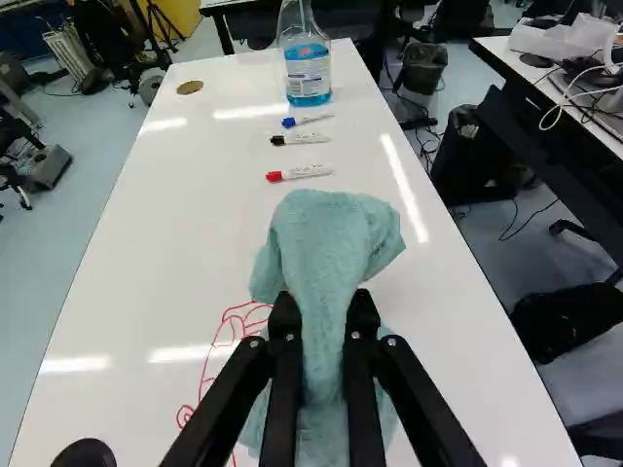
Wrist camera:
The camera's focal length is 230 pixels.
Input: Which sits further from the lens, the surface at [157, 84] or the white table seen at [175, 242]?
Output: My answer is the surface at [157, 84].
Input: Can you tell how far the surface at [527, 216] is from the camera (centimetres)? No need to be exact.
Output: About 128 centimetres from the camera.
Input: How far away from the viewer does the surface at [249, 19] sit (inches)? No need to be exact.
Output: I'd estimate 50 inches.
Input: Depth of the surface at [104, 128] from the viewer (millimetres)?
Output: I'd say 2037 millimetres.
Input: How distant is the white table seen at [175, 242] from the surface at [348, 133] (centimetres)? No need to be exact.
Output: They're about 39 centimetres apart.
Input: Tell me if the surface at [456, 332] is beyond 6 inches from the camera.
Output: Yes.
